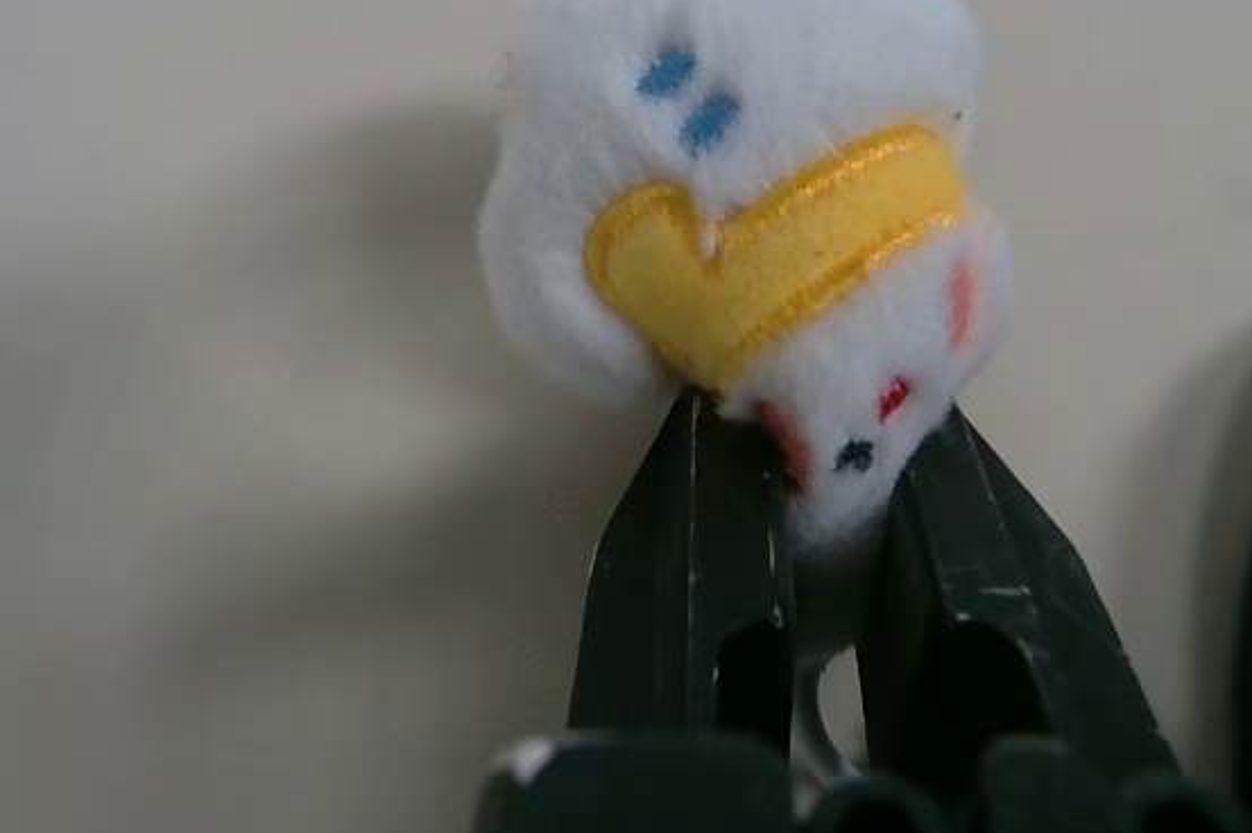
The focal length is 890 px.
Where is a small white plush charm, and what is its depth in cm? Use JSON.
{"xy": [732, 209], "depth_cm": 7.1}
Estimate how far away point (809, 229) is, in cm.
7.0
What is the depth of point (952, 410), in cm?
7.9
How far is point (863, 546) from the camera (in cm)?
7.3
